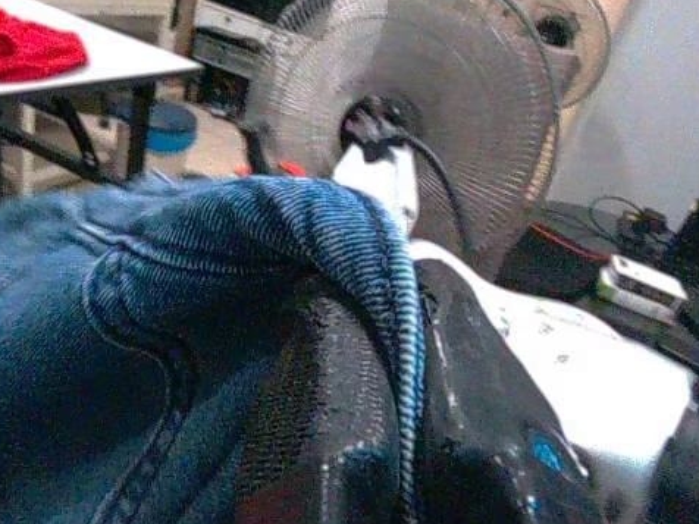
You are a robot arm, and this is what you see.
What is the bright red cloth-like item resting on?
It is on the white-topped table.
What distance separates the denim at [344, 247] from the camera? A rough figure will do.
Roughly 8 cm from the viewpoint.
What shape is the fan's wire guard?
Round, like a disc
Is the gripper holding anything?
No gripper fingers can be clearly made out in the photo, so I can't tell whether it is holding anything.
